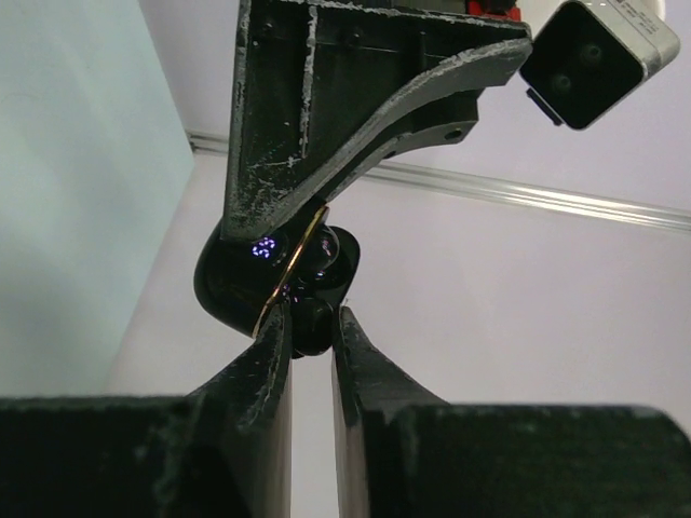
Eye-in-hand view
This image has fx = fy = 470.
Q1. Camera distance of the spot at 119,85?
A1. 0.580 meters

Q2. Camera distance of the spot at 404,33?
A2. 0.158 meters

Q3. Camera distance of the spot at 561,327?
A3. 0.777 meters

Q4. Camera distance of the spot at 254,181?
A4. 0.148 meters

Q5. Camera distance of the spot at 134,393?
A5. 0.684 meters

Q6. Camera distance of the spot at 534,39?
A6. 0.198 meters

